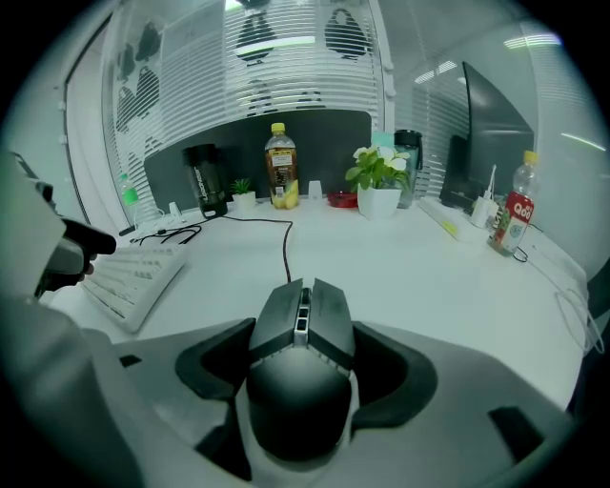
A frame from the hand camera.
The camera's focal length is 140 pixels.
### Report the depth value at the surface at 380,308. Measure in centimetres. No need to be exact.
It's roughly 12 cm from the lens.

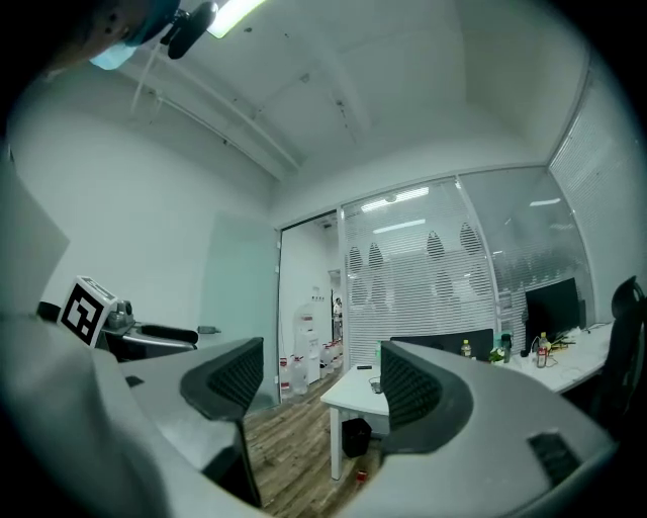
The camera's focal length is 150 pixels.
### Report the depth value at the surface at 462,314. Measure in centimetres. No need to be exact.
It's roughly 87 cm from the lens.

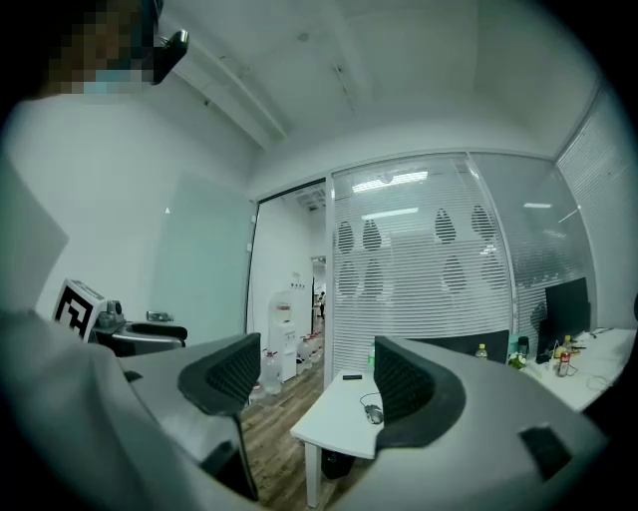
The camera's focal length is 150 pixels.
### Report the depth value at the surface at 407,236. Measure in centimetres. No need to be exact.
It's roughly 94 cm from the lens.

